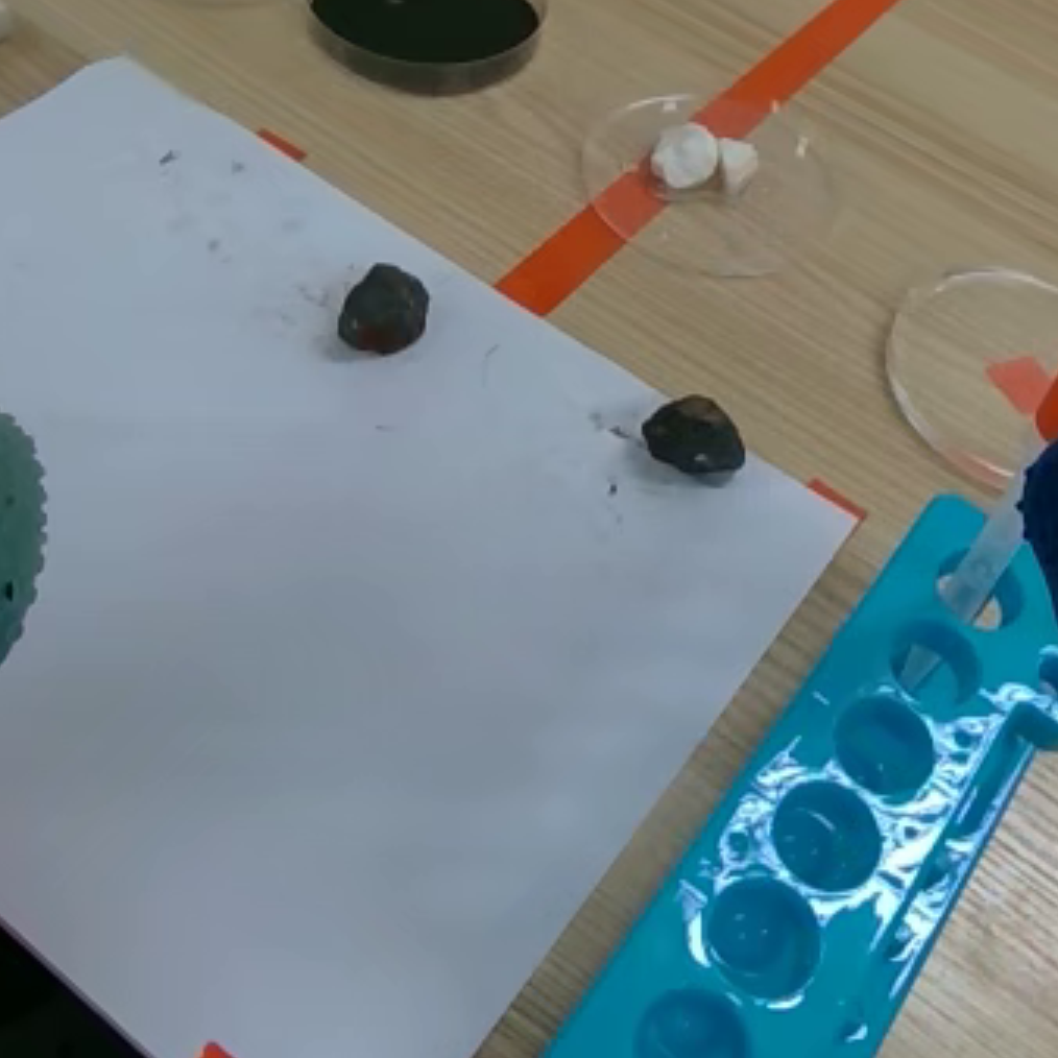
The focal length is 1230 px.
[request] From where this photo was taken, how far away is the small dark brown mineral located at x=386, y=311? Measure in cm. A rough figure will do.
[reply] 35 cm
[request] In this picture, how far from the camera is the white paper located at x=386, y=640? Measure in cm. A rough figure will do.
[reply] 31 cm
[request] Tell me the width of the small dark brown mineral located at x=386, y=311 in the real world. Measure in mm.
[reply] 23 mm
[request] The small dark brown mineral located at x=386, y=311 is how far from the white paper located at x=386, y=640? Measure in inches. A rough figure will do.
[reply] 4 in
